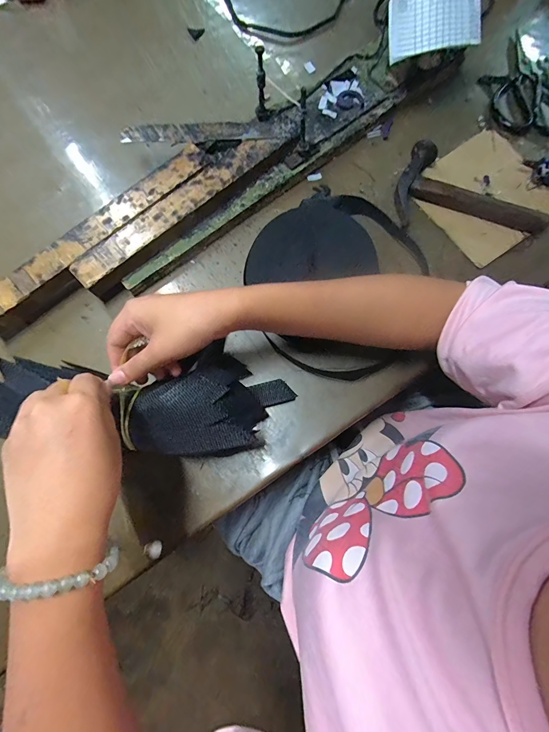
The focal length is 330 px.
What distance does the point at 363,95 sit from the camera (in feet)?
1.53

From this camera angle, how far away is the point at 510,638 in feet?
0.47

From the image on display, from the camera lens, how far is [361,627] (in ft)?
0.64

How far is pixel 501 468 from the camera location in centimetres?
21.8

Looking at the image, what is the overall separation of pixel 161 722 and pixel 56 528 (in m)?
1.25

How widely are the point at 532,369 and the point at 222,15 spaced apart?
2.261 ft

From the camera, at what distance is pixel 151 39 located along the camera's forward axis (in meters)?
0.53

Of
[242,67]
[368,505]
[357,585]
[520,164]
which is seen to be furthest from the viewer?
[242,67]

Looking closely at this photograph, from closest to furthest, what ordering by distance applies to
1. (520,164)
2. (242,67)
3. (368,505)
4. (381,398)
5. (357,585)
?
1. (357,585)
2. (368,505)
3. (381,398)
4. (520,164)
5. (242,67)

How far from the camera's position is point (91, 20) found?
56.7 cm

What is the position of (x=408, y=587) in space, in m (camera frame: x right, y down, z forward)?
(0.080, 0.134, 0.194)

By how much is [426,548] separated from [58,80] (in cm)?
77.3

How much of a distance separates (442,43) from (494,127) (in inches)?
5.43

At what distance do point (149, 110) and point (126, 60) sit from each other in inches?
4.43

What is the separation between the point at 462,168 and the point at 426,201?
0.252 ft

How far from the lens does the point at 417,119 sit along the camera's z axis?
47.5 centimetres

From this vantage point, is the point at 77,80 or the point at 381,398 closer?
the point at 381,398

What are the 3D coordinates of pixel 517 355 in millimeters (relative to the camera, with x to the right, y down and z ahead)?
(179, -7, 239)

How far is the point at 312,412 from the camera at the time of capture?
0.38 metres

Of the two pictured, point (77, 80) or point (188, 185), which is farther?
point (77, 80)

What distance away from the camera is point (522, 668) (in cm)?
13.6

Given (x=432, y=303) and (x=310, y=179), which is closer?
(x=432, y=303)

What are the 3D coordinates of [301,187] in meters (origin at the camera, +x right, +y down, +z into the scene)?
(0.038, -0.243, 0.453)
